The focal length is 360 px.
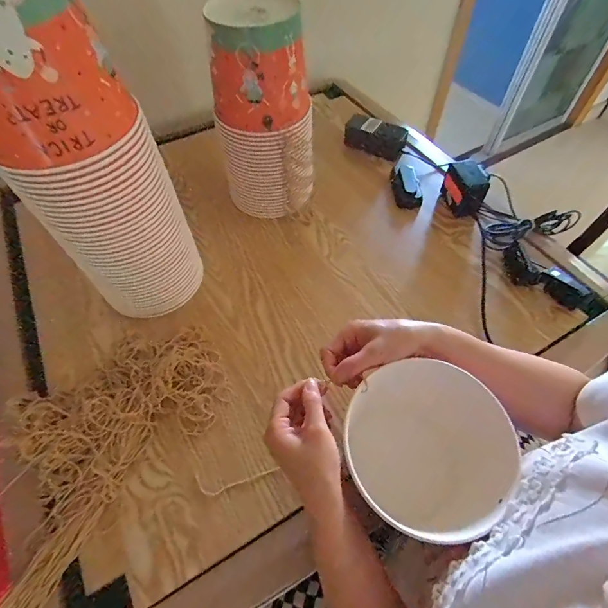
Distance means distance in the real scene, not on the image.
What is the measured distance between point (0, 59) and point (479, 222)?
2.192 feet

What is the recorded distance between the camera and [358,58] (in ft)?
4.572

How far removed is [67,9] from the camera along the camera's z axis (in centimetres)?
29.8

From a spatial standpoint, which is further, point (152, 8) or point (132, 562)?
point (152, 8)

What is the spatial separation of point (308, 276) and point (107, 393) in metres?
0.347

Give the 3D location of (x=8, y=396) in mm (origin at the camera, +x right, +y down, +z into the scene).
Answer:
(-659, 205, 804)

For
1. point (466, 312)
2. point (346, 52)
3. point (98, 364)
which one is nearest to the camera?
point (98, 364)

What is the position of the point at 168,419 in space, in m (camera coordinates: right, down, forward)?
(-0.180, 0.153, 0.478)

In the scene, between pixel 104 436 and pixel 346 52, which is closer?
pixel 104 436

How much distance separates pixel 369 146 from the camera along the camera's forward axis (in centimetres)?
77.7

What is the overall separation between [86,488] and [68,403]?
0.114 meters

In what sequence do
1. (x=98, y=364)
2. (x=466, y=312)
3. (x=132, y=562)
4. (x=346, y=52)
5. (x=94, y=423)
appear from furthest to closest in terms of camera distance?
1. (x=346, y=52)
2. (x=466, y=312)
3. (x=98, y=364)
4. (x=94, y=423)
5. (x=132, y=562)

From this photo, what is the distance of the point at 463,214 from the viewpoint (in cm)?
66.5

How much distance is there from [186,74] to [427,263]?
612 mm

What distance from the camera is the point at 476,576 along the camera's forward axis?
0.267m

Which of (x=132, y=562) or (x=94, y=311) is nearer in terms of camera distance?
(x=132, y=562)

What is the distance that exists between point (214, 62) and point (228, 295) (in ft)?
1.103

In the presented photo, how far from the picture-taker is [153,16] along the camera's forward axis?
0.665 metres

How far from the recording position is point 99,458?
42.8cm

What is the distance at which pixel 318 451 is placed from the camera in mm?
329

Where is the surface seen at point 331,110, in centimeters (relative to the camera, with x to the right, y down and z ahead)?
(6.9, -47.6, 88.6)

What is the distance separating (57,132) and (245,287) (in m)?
0.336

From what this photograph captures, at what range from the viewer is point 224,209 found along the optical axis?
712 millimetres
